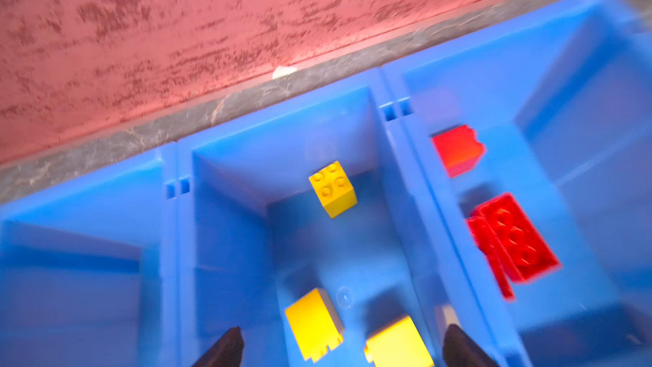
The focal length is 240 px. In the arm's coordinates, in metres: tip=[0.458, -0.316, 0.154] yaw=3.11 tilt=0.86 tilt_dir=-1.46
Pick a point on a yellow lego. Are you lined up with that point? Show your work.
Yellow lego: pixel (397, 352)
Going straight down, the gripper lands at: (364, 321)
Offset right in the image ≈ 0.026 m
Offset up in the image ≈ -0.018 m
Image right, in the arm's axes = (cos(yaw), sin(yaw)) = (cos(3.11), sin(3.11)) = (-1.000, 0.032)
Image up, in the arm's axes = (-sin(yaw), cos(yaw)) = (-0.032, -1.000)
Move = offset right × image right + offset up × image up = 0.026 × (-1.000, 0.032) + (-0.018) × (-0.032, -1.000) = (-0.025, 0.019) m
New position = tip + move = (0.458, -0.316) + (-0.025, 0.019) = (0.433, -0.297) m
Length of the move = √((-0.025)² + 0.019²) = 0.031 m
Lined up (within 0.02 m)? 0.031 ≥ 0.02, so no
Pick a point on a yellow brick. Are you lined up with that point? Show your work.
Yellow brick: pixel (313, 317)
Going straight down, the gripper lands at: (364, 321)
Offset right in the image ≈ -0.039 m
Offset up in the image ≈ 0.004 m
Image right, in the arm's axes = (cos(yaw), sin(yaw)) = (cos(3.11), sin(3.11)) = (-1.000, 0.032)
Image up, in the arm's axes = (-sin(yaw), cos(yaw)) = (-0.032, -1.000)
Move = offset right × image right + offset up × image up = -0.039 × (-1.000, 0.032) + 0.004 × (-0.032, -1.000) = (0.039, -0.005) m
New position = tip + move = (0.458, -0.316) + (0.039, -0.005) = (0.497, -0.321) m
Length of the move = √(0.039² + (-0.005)²) = 0.039 m
Lined up (within 0.02 m)? 0.039 ≥ 0.02, so no
